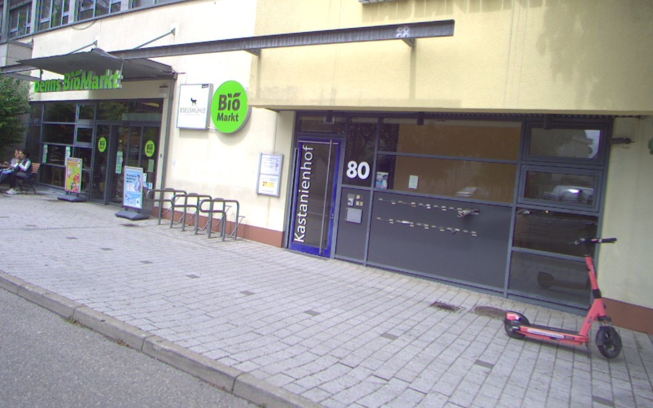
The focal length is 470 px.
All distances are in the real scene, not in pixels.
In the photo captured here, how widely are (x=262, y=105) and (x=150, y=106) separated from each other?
7002 mm

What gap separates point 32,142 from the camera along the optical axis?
1562 cm

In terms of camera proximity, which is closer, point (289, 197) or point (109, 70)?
point (289, 197)

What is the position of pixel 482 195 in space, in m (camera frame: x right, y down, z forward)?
(2.93, -0.16, 9.05)

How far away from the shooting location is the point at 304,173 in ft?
30.3

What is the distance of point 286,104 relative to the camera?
8382 millimetres

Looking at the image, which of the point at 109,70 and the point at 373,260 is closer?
the point at 373,260

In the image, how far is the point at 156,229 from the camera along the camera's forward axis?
392 inches

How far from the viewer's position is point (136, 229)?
9.79m

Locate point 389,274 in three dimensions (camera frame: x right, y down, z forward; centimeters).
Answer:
(107, 116, 823)

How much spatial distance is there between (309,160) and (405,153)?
6.75 feet

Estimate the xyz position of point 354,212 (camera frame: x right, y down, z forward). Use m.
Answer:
(0.52, 0.14, 8.70)

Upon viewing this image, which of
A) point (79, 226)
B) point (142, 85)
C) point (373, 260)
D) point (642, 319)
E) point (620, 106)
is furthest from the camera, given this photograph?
point (142, 85)

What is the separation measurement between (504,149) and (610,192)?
7.70 ft

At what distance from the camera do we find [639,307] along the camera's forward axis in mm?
6601

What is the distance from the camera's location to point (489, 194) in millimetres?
9016

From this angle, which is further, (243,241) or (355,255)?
(243,241)

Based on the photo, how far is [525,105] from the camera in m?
6.48

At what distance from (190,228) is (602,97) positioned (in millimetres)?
8058

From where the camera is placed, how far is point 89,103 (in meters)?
13.4

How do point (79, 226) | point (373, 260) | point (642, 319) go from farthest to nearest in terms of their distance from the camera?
point (79, 226) > point (373, 260) > point (642, 319)

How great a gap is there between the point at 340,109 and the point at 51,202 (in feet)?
29.9

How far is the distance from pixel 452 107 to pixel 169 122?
7.03 meters
